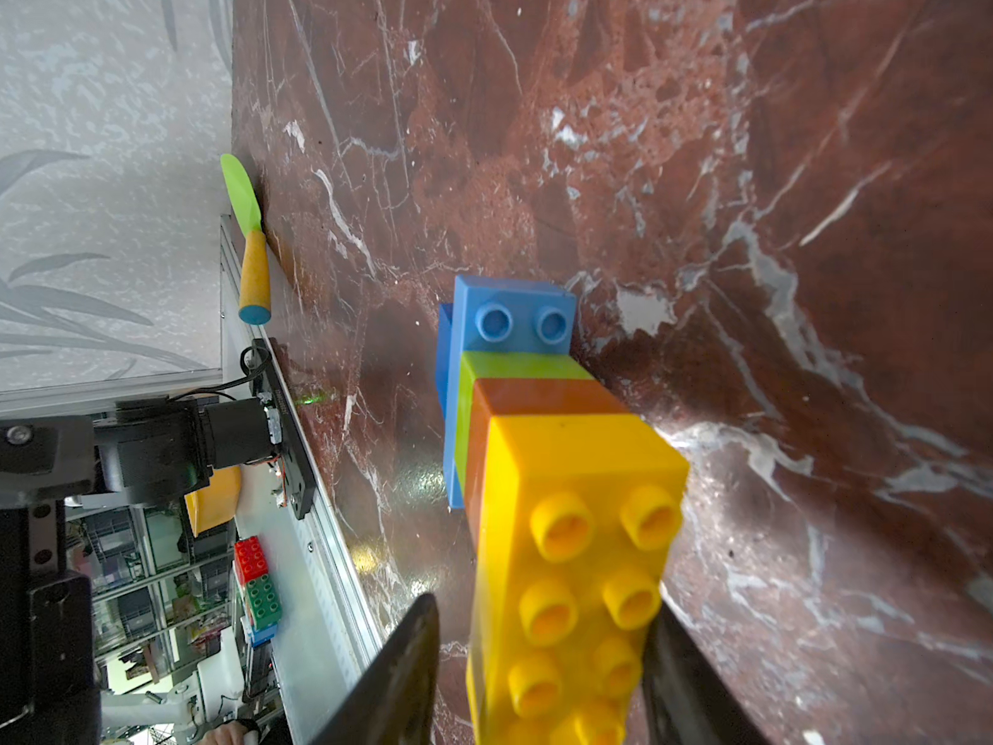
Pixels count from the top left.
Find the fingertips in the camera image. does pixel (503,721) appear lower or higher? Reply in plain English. Pixel (503,721) is lower in the camera image.
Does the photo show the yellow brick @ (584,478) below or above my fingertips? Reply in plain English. The yellow brick @ (584,478) appears above the fingertips in the photo.
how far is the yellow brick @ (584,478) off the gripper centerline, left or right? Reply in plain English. I need to move sideways to line up with the yellow brick @ (584,478), and the move is 0.007 m right.
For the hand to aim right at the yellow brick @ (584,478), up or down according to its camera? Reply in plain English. Going by the hand-eye camera, the hand must shift toward the yellow brick @ (584,478) up.
